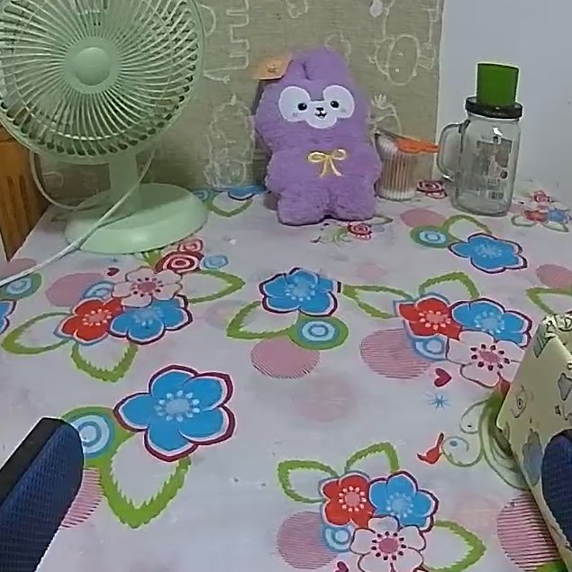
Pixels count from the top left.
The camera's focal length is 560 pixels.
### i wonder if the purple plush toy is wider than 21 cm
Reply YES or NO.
NO.

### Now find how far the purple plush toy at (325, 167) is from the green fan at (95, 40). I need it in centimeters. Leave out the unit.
29.5

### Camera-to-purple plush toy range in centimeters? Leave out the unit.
62.7

